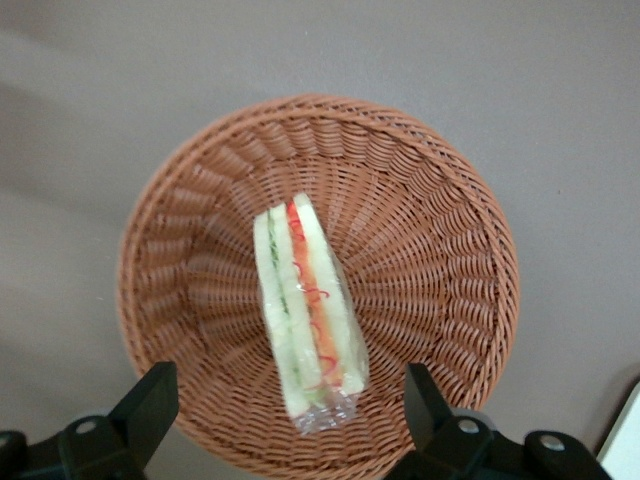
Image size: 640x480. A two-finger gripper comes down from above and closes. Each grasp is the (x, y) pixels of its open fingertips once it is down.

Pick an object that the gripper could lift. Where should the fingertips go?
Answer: [[258, 355], [368, 316]]

